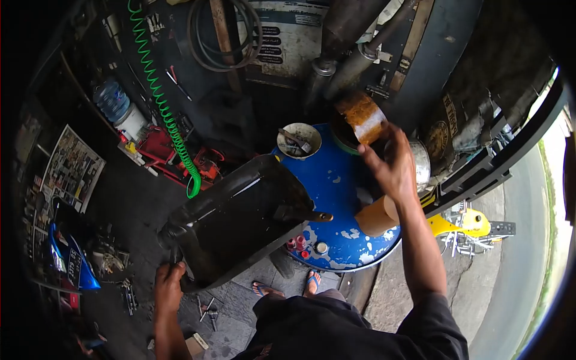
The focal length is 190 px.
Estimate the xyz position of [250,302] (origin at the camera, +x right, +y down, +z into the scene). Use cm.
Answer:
(-34.8, 92.6, 113.0)

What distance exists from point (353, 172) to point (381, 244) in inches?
11.27

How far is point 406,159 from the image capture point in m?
0.268

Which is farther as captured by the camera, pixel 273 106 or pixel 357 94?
pixel 273 106

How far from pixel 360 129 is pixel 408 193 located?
28.0 cm

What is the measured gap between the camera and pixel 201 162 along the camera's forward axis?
1.037 metres

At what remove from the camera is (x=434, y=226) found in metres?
0.813

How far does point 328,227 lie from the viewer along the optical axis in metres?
0.580

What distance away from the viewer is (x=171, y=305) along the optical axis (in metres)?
0.227

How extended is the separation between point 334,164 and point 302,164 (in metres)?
0.122

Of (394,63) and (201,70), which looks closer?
(394,63)

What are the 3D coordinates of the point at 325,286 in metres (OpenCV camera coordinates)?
(0.212, 0.800, 1.195)

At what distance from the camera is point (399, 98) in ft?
1.862

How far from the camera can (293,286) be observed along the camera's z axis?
46.69 inches

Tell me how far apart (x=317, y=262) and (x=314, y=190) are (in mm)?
247

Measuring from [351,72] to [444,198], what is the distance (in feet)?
1.631

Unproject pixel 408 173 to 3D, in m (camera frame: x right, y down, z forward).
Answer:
(0.185, -0.009, 0.267)

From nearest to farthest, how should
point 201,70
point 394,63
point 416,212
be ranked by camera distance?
point 416,212
point 394,63
point 201,70

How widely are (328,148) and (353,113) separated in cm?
24.9

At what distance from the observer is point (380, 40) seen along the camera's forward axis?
334 mm

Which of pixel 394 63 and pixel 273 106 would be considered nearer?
pixel 394 63

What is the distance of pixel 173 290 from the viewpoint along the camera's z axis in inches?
9.38

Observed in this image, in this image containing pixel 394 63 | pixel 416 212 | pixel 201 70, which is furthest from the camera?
pixel 201 70
